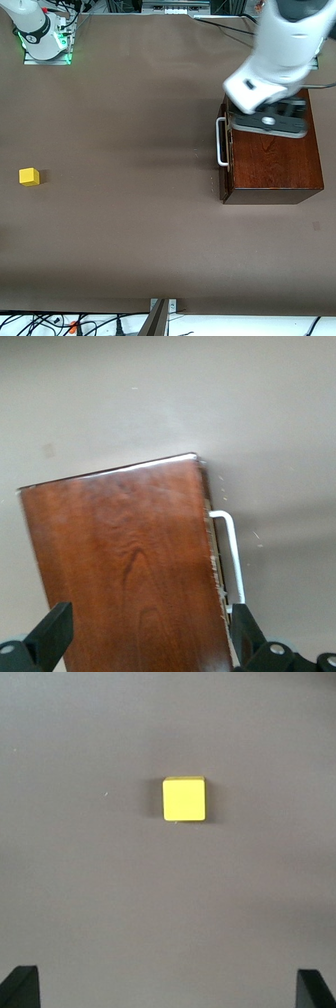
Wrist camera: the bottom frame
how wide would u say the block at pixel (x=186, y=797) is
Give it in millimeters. The block at pixel (x=186, y=797): about 53 mm.
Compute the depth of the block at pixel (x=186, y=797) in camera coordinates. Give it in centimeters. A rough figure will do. It's 52 cm away.
